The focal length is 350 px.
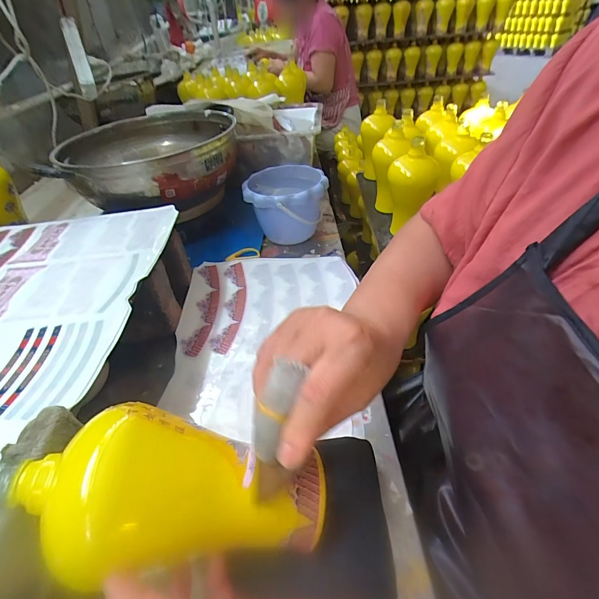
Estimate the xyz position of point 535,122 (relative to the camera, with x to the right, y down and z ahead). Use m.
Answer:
(0.154, -0.116, 0.227)

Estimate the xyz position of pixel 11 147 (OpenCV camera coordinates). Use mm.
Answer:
(-861, -456, 1037)

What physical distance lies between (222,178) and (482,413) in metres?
0.572

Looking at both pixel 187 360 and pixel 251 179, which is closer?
pixel 187 360

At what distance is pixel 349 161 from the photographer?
1.459 m

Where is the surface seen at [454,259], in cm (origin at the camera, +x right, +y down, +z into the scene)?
(15.5, -4.0, 34.7)

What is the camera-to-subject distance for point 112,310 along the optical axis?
0.373 metres

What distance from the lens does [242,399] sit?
421mm

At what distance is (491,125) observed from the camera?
0.881 m

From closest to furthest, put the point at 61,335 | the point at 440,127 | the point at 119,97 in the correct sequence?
the point at 61,335 → the point at 440,127 → the point at 119,97

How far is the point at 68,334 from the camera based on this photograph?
13.94 inches

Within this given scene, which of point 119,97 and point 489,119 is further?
point 119,97

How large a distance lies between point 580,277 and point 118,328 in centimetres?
37.9

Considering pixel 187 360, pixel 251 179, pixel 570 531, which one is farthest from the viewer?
pixel 251 179

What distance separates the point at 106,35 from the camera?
1.473 meters

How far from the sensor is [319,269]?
0.618 meters

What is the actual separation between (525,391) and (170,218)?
0.481m

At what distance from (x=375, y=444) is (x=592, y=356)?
23.9 cm

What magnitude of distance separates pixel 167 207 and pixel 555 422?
533 millimetres

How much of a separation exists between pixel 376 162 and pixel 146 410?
0.770m

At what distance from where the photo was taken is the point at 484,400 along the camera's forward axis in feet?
0.753

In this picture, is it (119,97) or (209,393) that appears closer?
(209,393)

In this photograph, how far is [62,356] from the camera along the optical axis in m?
0.329
